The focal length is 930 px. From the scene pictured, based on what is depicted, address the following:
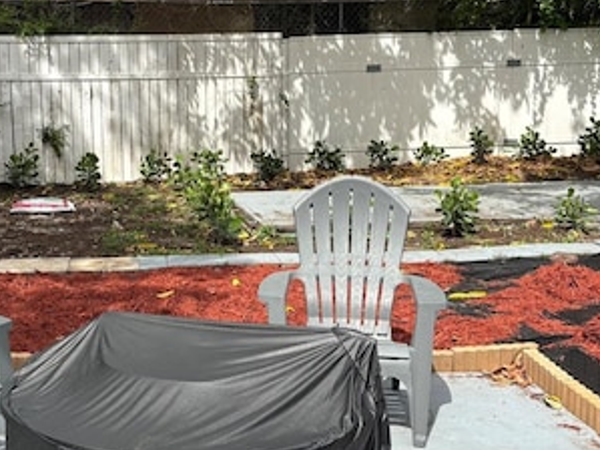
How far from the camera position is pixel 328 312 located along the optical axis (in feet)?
14.8

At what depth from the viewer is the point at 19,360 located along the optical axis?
4494 millimetres

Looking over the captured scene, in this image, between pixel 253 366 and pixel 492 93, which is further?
pixel 492 93

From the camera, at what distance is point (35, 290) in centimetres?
602

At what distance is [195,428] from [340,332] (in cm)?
77

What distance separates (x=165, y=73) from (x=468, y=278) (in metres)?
6.08

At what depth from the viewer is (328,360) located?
312 centimetres

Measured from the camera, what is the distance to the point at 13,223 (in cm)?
869

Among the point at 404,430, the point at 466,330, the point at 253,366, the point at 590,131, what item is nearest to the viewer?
the point at 253,366

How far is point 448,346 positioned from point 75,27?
8043mm

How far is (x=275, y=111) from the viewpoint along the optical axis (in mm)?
11934

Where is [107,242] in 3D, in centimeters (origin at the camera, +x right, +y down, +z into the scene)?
(-161, 14, 770)

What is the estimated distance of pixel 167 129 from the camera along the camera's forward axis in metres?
11.5

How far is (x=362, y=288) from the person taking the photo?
454 cm

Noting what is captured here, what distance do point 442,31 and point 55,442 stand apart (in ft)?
37.7

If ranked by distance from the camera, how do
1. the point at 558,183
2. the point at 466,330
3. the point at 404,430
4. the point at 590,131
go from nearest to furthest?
the point at 404,430 → the point at 466,330 → the point at 558,183 → the point at 590,131

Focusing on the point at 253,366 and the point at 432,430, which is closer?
the point at 253,366

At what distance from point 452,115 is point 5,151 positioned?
5880 mm

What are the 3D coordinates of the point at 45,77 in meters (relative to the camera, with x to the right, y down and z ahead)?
(-3.06, -1.78, 10.97)

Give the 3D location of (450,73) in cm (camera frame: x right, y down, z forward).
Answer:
(198, -202, 1270)

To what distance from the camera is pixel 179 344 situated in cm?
326

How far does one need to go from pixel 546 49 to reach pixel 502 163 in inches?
69.0
